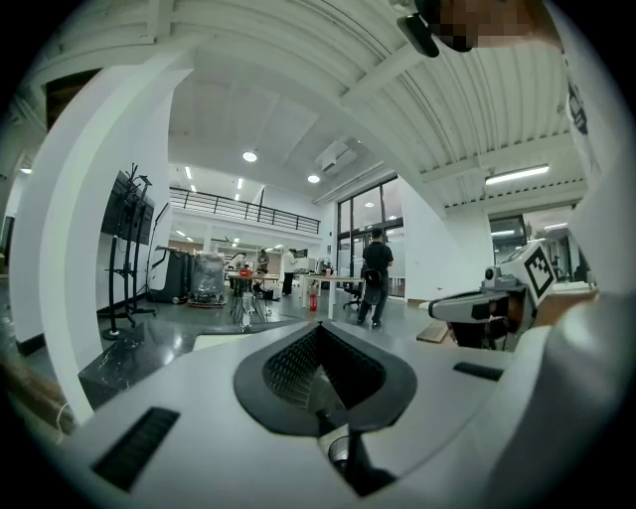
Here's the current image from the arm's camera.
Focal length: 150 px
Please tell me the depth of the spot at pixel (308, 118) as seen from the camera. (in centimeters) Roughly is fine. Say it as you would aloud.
Four hundred ten centimetres.

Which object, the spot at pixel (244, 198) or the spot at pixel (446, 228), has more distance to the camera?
The spot at pixel (244, 198).

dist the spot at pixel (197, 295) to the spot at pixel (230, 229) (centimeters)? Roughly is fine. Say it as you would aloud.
Three hundred eighty-six centimetres.

